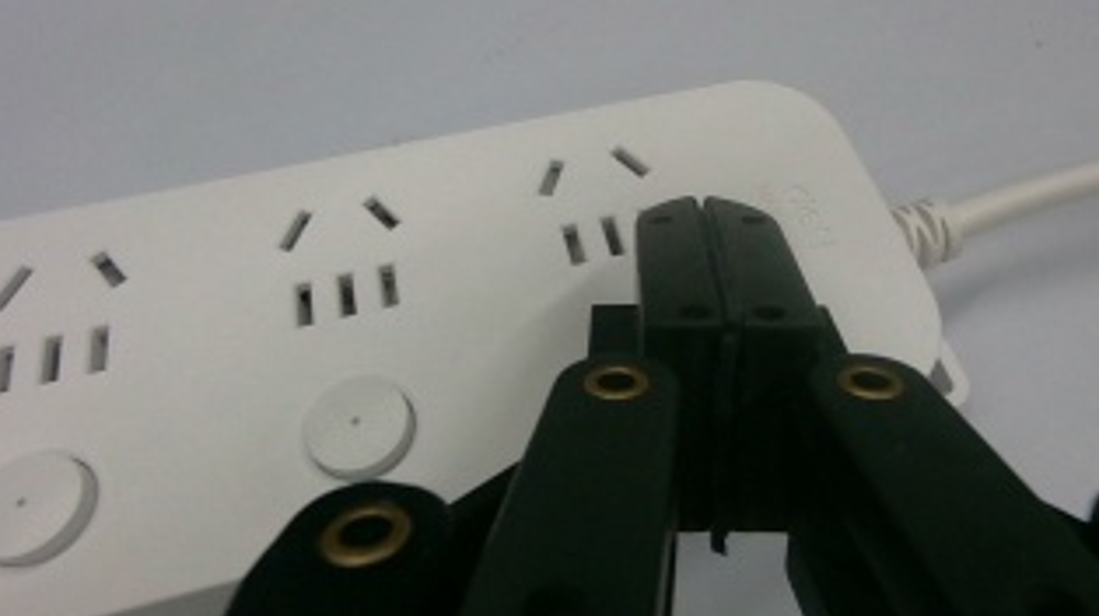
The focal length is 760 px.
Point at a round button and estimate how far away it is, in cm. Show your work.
Pixel: (362, 425)
Edges: (320, 470), (401, 389)
Apparent span = sqrt((401 - 320)^2 + (470 - 389)^2) = 115 px
Physical span: about 1.5 cm
Depth = focal length * physical span / apparent span = 760 * 1.5 / 115 = 9.9 cm
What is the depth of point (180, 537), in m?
0.099
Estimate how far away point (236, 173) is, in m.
0.169
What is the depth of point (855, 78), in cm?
19.0
